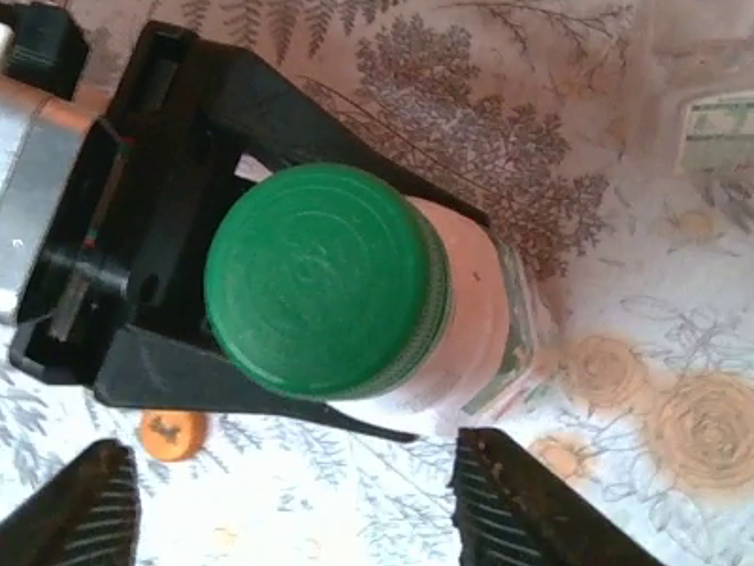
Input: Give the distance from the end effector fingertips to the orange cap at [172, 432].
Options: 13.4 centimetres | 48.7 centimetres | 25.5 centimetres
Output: 25.5 centimetres
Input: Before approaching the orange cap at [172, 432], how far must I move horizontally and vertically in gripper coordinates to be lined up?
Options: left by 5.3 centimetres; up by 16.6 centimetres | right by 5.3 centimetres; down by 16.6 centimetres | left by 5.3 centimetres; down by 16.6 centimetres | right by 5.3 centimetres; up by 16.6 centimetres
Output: left by 5.3 centimetres; down by 16.6 centimetres
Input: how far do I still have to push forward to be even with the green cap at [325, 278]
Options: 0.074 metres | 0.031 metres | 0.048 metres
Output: 0.031 metres
